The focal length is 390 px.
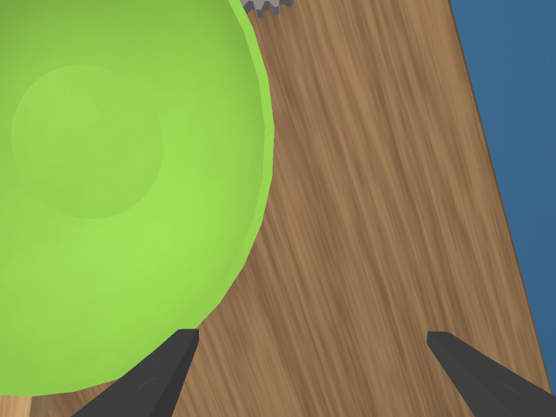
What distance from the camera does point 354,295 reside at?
196 millimetres

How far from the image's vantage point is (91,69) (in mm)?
178

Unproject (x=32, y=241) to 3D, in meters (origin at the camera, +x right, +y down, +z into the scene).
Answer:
(-0.115, 0.016, 0.184)

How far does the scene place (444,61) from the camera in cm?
18.0

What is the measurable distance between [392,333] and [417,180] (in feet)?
0.256

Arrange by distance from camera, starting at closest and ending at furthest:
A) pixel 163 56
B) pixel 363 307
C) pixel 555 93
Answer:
pixel 163 56 < pixel 363 307 < pixel 555 93

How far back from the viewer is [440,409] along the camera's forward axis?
0.669ft

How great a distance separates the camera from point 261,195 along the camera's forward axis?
126mm

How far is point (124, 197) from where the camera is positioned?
186mm

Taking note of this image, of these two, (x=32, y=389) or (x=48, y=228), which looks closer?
(x=32, y=389)

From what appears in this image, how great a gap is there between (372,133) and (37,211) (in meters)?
0.163

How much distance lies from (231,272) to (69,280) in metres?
0.094

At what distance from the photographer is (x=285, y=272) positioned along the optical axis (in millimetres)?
194

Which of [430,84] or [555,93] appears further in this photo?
[555,93]

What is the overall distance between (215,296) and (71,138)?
0.110m

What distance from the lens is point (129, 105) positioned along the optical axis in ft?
0.590

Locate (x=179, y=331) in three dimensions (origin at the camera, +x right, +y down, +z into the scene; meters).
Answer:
(-0.027, 0.033, 0.106)
